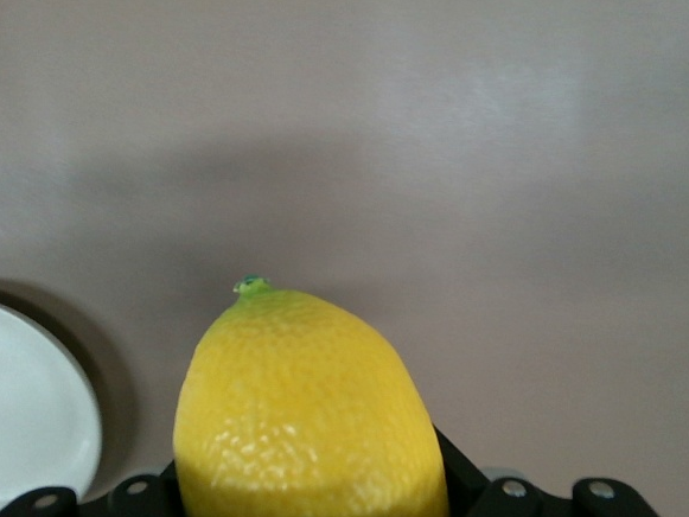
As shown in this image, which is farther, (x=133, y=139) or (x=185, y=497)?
(x=133, y=139)

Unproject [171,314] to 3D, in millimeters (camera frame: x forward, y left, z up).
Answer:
(327, 122, -40)

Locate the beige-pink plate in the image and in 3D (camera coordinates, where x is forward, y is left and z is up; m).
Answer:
(21, 420), at (0.337, 0.235, -0.118)

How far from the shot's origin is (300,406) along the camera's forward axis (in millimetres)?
98

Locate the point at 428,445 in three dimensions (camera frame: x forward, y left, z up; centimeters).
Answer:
(11.0, -2.0, -4.5)

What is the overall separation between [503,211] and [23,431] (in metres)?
0.38

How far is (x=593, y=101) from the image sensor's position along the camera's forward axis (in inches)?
11.28

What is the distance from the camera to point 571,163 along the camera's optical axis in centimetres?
29.5

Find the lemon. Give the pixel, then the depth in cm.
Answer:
(306, 413), 9.7 cm

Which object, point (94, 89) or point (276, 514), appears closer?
point (276, 514)

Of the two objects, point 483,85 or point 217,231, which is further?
point 217,231

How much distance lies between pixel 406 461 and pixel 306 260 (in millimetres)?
224

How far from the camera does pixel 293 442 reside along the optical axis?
9.4 cm

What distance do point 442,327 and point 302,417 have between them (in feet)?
0.79

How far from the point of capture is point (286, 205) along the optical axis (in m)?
0.31

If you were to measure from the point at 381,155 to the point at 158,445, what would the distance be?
27.2 cm

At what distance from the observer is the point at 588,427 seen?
0.34 m

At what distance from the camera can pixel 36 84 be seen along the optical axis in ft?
0.97

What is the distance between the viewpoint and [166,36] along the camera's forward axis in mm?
286
